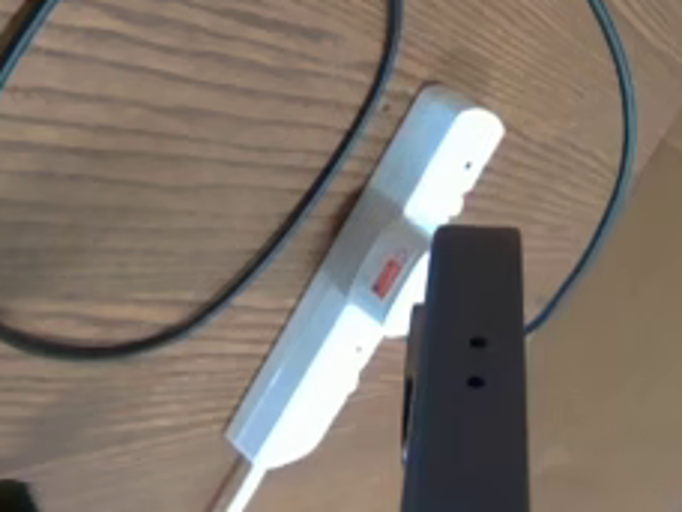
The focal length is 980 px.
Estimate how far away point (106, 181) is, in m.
0.320
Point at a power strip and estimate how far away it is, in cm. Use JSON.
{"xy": [363, 294], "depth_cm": 43.3}
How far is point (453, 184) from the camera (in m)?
0.467
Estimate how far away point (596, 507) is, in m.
0.780
